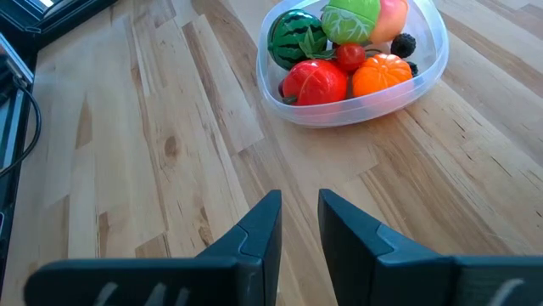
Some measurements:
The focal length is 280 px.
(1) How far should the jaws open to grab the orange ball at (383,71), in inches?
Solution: Around 1.3 in
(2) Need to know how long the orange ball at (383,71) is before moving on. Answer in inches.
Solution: Around 2.0 in
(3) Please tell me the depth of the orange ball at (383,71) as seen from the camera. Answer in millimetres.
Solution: Around 255 mm
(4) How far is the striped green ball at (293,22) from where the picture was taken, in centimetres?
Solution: Around 28.2 cm
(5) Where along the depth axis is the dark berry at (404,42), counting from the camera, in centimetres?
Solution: Around 27.7 cm
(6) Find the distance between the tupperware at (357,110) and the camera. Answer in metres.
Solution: Around 0.250 m
